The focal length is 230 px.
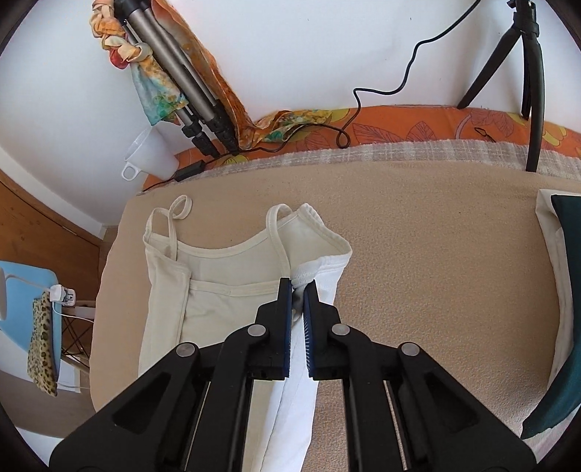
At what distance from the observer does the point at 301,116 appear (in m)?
0.280

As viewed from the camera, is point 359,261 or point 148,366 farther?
point 148,366

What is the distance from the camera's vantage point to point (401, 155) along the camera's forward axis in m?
0.209

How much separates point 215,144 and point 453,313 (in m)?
0.383

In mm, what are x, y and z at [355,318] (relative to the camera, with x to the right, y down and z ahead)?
(51, 65, 166)

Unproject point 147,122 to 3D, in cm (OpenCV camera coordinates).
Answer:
(-28.4, -21.9, 34.0)

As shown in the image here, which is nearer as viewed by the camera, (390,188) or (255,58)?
(390,188)

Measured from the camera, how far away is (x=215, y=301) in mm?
223

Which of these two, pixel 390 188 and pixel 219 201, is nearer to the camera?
pixel 390 188

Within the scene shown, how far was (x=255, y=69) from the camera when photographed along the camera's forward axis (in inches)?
9.22

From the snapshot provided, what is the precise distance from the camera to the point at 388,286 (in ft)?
0.544

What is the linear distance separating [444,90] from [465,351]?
0.966 ft

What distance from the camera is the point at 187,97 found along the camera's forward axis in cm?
22.5

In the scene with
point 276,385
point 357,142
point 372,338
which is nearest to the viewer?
point 276,385

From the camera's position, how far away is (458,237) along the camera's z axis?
15.4 cm

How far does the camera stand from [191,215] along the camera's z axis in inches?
11.65

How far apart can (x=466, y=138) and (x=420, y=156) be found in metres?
0.078

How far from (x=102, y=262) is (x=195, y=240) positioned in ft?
4.637

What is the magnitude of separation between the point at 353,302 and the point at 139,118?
47.3 centimetres

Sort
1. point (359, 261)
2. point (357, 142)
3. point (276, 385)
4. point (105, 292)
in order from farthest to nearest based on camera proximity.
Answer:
point (105, 292)
point (357, 142)
point (359, 261)
point (276, 385)

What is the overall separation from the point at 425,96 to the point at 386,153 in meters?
0.119

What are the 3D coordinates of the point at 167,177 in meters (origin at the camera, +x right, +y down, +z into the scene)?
(-0.243, -0.114, 0.389)

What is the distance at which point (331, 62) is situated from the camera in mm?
211
